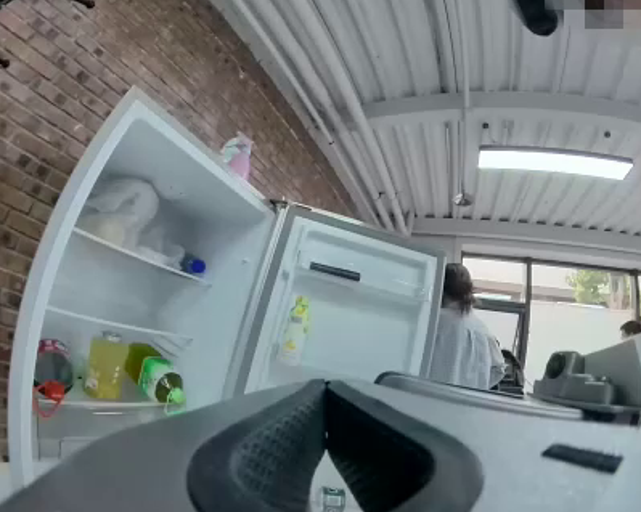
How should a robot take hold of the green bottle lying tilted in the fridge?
Grip it gently around its body and lift it clear of the shelf without knocking the items beside it.

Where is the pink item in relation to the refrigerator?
On top of it

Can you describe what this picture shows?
A gripper faces an open white refrigerator holding a few bottles and a plastic bag, in a room with a brick wall, a corrugated ceiling and a person near the windows.

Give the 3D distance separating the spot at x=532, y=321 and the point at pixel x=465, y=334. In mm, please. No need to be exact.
2825 mm

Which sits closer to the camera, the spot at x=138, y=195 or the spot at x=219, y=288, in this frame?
the spot at x=138, y=195

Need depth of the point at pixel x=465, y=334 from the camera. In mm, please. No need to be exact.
843 mm

